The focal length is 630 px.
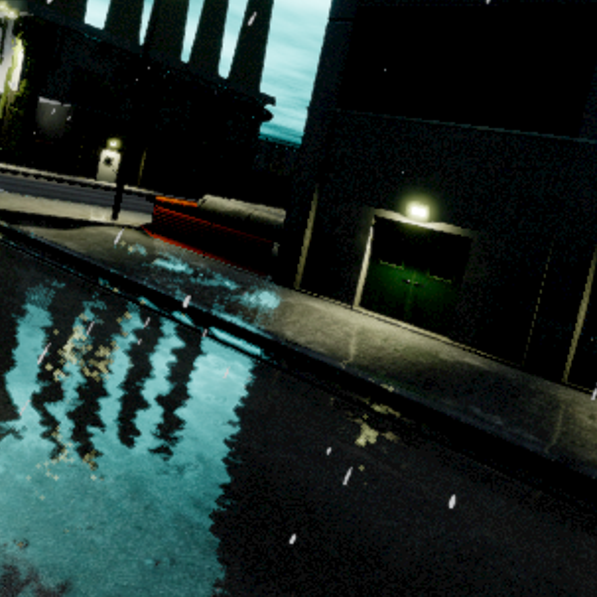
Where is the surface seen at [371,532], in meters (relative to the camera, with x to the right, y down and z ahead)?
(0.70, 2.08, 5.72)

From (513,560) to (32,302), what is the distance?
9012 millimetres

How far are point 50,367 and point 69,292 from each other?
458 cm

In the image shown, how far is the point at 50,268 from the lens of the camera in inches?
581

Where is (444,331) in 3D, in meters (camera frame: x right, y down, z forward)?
(3.64, 0.80, 15.04)

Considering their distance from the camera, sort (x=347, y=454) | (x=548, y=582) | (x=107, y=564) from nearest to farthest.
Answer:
(x=107, y=564), (x=548, y=582), (x=347, y=454)

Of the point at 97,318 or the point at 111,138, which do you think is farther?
the point at 111,138

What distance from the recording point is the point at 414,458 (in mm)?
7609

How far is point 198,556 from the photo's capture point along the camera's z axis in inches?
197

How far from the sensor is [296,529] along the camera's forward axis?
560 centimetres

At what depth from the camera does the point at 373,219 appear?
53.7ft

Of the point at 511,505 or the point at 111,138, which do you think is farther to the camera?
the point at 111,138

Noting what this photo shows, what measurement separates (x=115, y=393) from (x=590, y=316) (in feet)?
30.9

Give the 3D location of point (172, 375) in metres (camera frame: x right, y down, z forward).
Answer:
(-1.61, 1.02, 9.09)

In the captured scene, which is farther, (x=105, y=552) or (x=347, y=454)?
(x=347, y=454)

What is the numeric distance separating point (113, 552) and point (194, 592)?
0.71 metres

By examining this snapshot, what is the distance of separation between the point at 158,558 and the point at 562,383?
10.1 meters

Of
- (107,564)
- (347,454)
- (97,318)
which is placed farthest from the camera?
(97,318)

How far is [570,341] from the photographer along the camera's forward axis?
12483mm

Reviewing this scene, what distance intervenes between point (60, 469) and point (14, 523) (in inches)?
35.5

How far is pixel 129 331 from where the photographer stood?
35.7 feet

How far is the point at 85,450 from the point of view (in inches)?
254

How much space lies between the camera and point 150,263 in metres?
18.9
